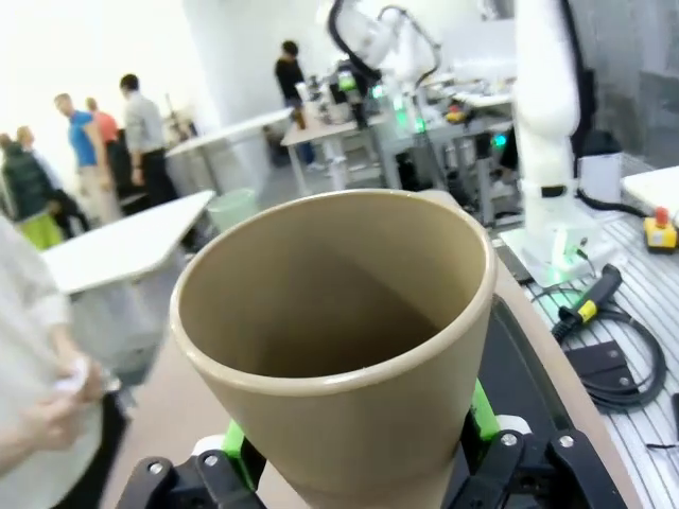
- Is distance camera to the surface at (619, 108) smaller than 1.4m? Yes or no?
- No
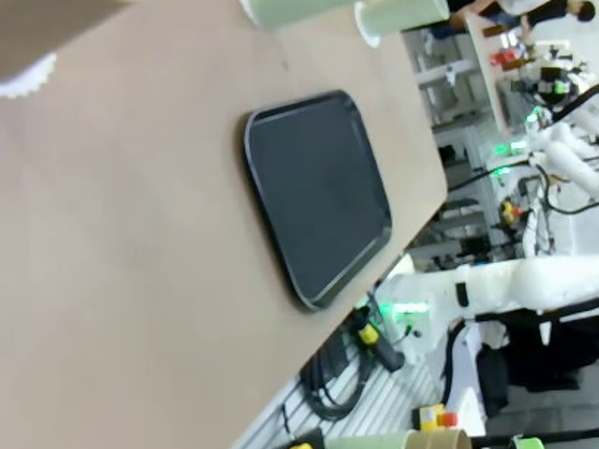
- Is distance camera to the surface at (126, 427) smaller than 0.3m? Yes or no?
- No
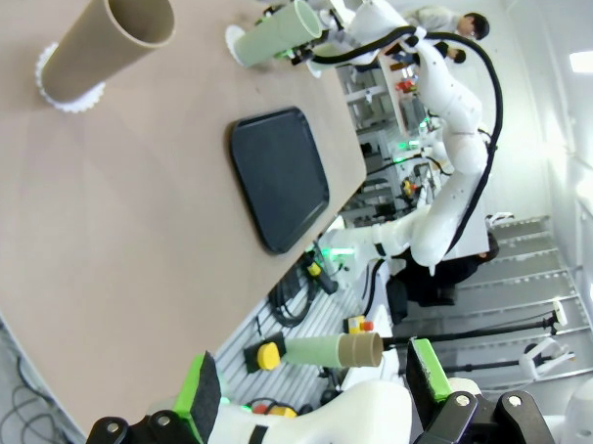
- Is distance camera to the surface at (565, 219) smaller than 8.7m? Yes or no?
- Yes
